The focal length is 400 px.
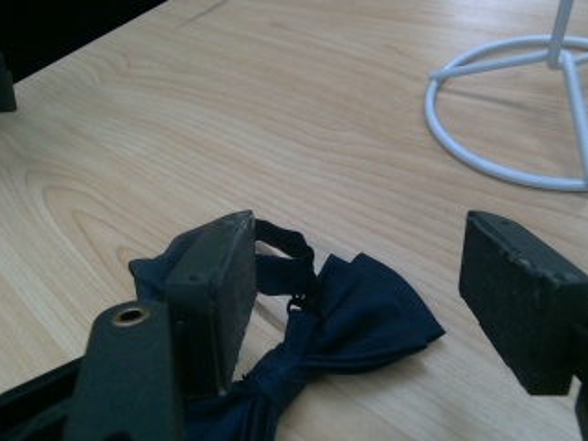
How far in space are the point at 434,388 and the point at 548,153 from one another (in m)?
0.131

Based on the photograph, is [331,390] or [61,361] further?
[61,361]

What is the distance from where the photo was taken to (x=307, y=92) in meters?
0.267

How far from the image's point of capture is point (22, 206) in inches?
9.94

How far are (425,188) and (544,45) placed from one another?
14.7cm

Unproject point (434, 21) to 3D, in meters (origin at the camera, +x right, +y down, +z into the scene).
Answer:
(0.107, -0.152, 0.295)

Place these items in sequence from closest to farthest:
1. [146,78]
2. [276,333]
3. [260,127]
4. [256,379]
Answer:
1. [256,379]
2. [276,333]
3. [260,127]
4. [146,78]

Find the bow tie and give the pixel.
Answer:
[344,318]

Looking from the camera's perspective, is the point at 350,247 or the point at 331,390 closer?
the point at 331,390

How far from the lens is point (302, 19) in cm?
34.3

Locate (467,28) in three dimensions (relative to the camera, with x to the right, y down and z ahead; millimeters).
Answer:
(125, -139, 277)

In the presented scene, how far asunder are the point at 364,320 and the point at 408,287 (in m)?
0.022

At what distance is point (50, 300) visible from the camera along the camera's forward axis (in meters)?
0.199

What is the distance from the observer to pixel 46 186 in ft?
0.858

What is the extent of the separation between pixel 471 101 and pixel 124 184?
21.0 centimetres

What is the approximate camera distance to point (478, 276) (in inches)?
3.56

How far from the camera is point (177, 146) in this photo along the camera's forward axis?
259mm

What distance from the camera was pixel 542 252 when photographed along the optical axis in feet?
0.243
